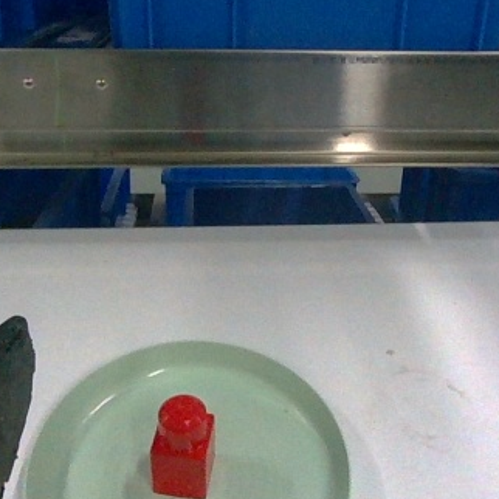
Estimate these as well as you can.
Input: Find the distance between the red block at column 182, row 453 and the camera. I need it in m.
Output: 0.327 m
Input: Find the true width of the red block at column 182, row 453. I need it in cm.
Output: 3.2 cm
